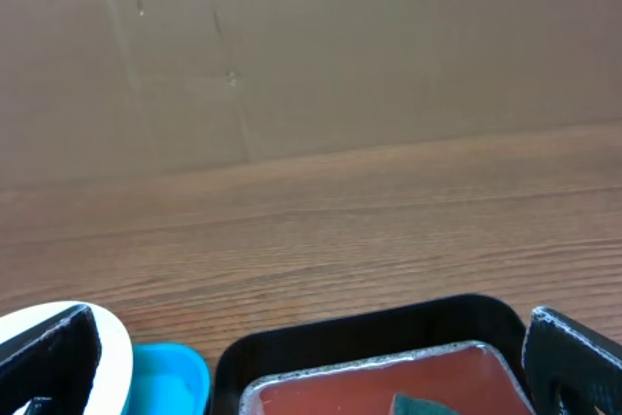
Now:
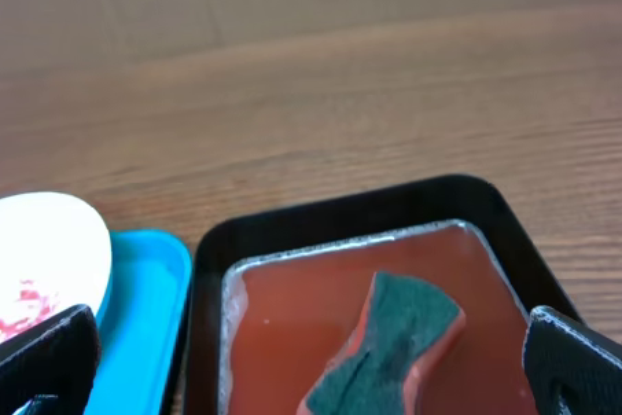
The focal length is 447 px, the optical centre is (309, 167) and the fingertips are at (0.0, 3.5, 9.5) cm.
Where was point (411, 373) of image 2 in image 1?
out of view
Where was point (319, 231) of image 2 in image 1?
[338, 349]
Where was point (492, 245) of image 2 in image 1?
[513, 369]
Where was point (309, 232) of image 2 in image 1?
[328, 350]
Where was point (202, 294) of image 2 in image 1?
[221, 412]
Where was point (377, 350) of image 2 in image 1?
out of view
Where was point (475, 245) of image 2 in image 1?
[496, 368]
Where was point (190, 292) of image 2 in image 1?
[208, 410]
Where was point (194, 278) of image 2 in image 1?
[213, 395]
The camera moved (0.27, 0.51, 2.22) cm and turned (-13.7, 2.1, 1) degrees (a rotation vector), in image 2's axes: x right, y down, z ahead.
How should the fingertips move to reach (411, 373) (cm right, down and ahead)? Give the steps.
In image 1: out of view, so can't triangulate
Depth by eye ~ 22.0 cm
Right of the camera = (x - centre x) * depth / focal length = (411 - 309) * 22.0 / 447 = 5.0 cm
Down from the camera = (y - centre y) * depth / focal length = (373 - 167) * 22.0 / 447 = 10.1 cm
Offset = (right, down, depth) - fingertips = (5.0, 10.1, 22.0) - (0.0, 3.5, 9.5) = (5.0, 6.6, 12.5) cm
Between the fingers? no
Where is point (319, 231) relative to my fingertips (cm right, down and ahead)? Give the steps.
In image 1: (338, 349)
Lens distortion: small
Corrected for the turn = (338, 349) rotated by (13.7, -2.1, -1) degrees = (322, 233)
Shift in x = 322 - 319 = 3 px, too small to triangulate
Depth by eye ~ 29.8 cm
Right of the camera = (x - centre x) * depth / focal length = (319 - 309) * 29.8 / 447 = 0.7 cm
Down from the camera = (y - centre y) * depth / focal length = (231 - 167) * 29.8 / 447 = 4.3 cm
Offset = (right, down, depth) - fingertips = (0.7, 4.3, 29.8) - (0.0, 3.5, 9.5) = (0.7, 0.8, 20.3) cm
Between the fingers? no
